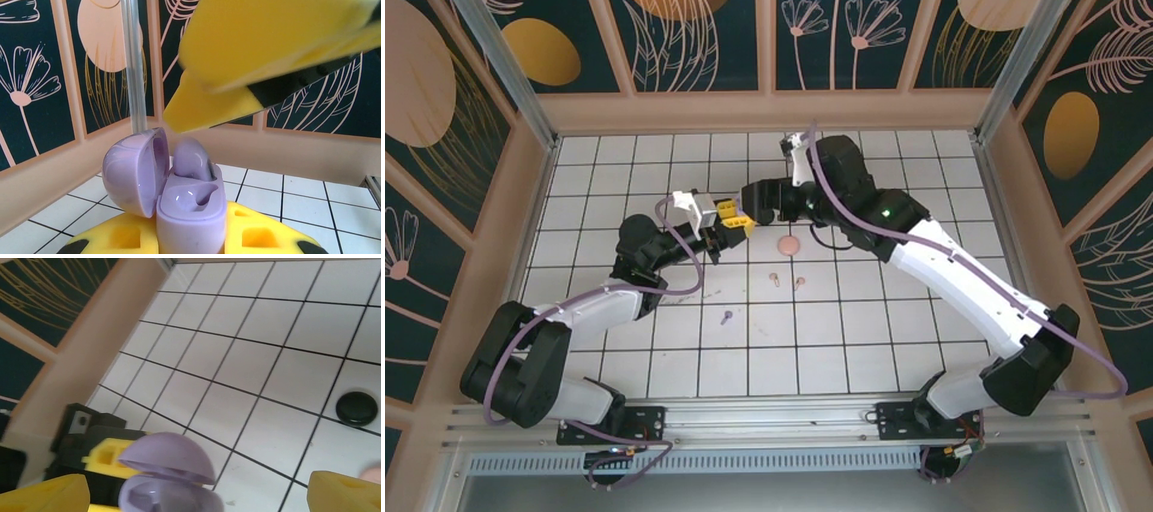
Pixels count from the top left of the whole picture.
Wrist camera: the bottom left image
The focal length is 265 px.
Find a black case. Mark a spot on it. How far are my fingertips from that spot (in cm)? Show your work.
Where the fingertips would meet: pixel (197, 486), depth ≈ 9.3 cm
Black case: pixel (357, 408), depth ≈ 34.5 cm
Forward = object depth - fingertip depth = 34.5 - 9.3 = 25.2 cm
Right of the fingertips ≈ 21.6 cm
Down from the fingertips ≈ -0.9 cm
Straight-line distance = √(forward² + right² + down²) = √(25.2² + 21.6² + (-0.9)²) = 33.2 cm
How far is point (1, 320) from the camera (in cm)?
54.0
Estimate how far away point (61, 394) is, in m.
0.670
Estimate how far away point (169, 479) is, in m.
0.120
